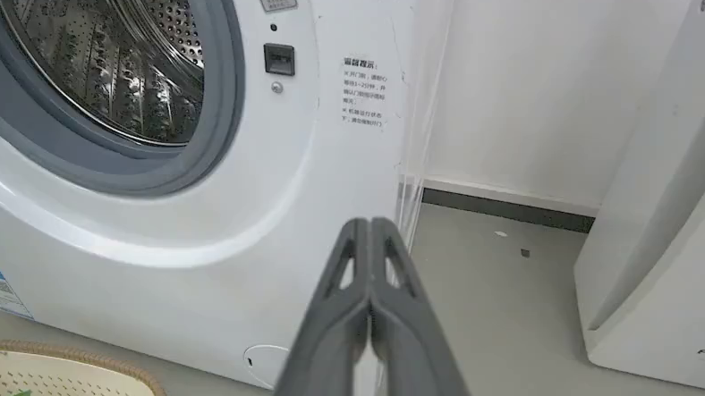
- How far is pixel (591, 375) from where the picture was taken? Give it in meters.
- 0.651 meters
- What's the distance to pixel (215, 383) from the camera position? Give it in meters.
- 0.628 meters
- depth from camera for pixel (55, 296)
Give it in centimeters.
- 60.4 centimeters
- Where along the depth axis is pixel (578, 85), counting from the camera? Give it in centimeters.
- 74.6 centimeters
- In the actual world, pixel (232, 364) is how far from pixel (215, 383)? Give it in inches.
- 3.1 inches
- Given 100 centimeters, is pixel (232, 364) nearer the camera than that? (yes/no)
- Yes
